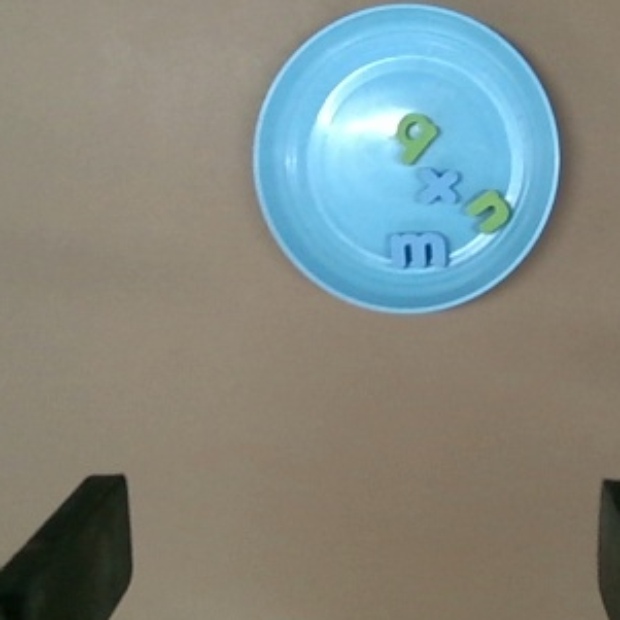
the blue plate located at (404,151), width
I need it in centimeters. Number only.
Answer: 19.9
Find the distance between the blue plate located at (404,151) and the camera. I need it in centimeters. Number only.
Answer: 53.4
